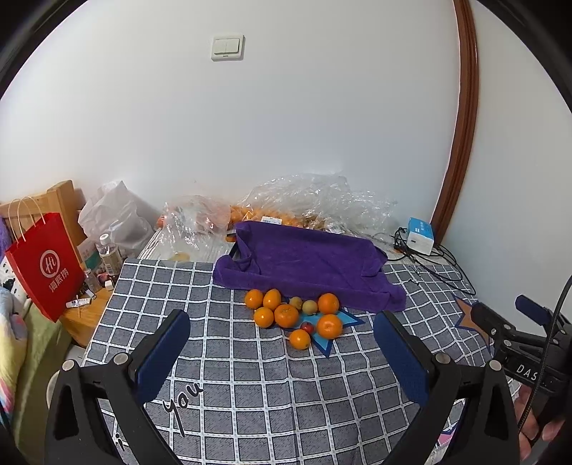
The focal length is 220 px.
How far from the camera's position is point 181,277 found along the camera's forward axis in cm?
41.2

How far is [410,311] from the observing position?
39.3 centimetres

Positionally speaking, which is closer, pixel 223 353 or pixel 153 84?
pixel 223 353

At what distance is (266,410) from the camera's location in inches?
9.15

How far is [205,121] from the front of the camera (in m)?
0.54

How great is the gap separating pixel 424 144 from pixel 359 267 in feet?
1.67

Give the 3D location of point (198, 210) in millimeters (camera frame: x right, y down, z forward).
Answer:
(-209, -92, 521)

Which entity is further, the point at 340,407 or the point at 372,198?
the point at 372,198

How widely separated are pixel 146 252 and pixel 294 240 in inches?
14.79

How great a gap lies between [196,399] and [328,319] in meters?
0.23

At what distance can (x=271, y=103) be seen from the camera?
1.715ft

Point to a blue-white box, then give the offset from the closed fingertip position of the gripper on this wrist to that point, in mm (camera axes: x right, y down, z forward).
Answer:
(419, 236), offset (422, -66, 451)

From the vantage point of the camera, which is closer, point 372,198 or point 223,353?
point 223,353

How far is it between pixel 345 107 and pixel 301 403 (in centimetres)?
70.0

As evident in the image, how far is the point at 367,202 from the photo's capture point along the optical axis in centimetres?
60.8

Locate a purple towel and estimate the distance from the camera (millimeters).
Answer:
[307, 262], 500 millimeters

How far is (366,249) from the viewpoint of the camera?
0.54 metres

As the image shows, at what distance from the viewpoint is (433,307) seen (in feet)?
1.28

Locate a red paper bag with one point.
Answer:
(44, 268)

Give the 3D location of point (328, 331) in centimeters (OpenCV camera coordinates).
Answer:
(7.4, 13.3, 32.6)
